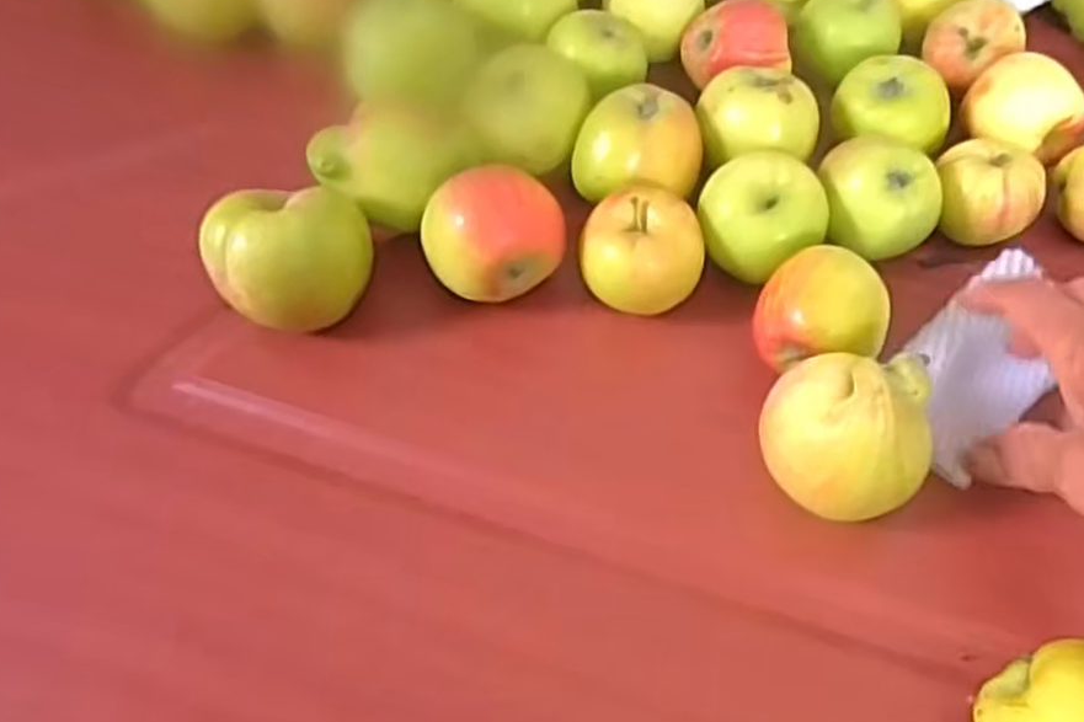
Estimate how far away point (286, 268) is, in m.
0.391
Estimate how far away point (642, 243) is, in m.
0.418
